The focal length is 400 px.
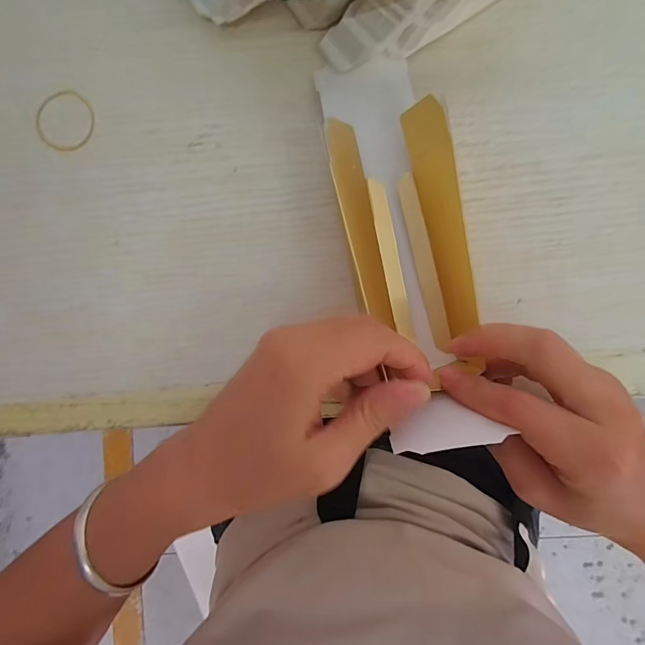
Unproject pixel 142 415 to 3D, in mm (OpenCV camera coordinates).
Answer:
(-104, 54, 230)

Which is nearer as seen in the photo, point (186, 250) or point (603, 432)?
point (603, 432)

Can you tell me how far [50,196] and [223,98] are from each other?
0.116 m

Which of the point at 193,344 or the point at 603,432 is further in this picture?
the point at 193,344

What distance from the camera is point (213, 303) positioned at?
231mm

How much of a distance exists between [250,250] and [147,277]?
0.204 feet

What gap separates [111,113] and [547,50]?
252 millimetres

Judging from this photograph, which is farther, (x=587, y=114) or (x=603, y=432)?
(x=587, y=114)

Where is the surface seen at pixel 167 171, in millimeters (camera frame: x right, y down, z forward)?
(-90, -88, 232)

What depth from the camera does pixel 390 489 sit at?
0.331 m

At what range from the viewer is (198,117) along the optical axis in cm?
23.3

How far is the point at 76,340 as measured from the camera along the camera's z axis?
233mm

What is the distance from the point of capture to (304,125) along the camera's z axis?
0.226 meters

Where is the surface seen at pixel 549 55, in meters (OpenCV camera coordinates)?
(0.126, -0.149, 0.221)

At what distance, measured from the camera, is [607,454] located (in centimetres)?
14.8

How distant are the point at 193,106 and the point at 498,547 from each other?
0.390 meters

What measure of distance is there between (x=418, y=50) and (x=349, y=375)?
0.191 meters

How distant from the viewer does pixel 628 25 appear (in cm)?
21.6

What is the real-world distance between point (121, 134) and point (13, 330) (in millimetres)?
133

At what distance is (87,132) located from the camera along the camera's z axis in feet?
0.768

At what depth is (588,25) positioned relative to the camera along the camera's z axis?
219mm
